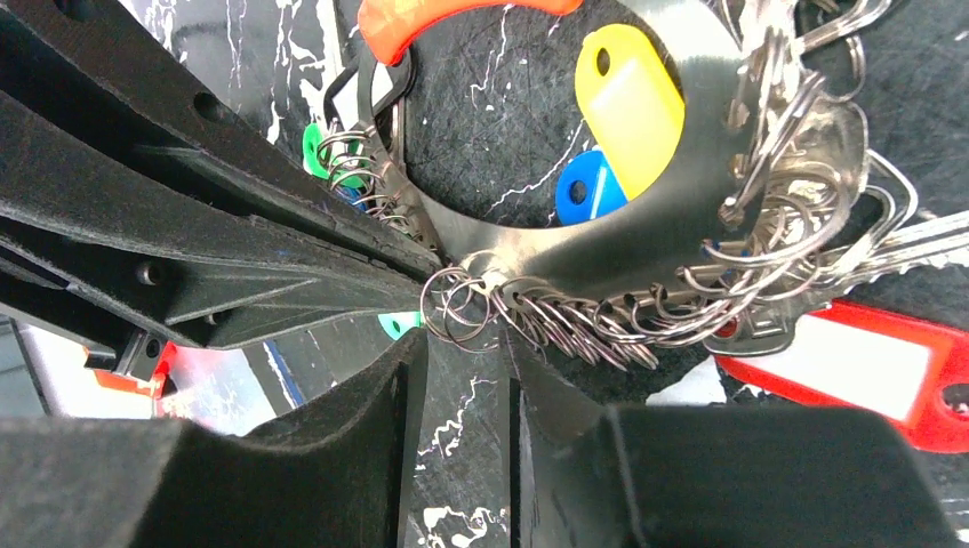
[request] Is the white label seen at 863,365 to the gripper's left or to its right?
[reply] Right.
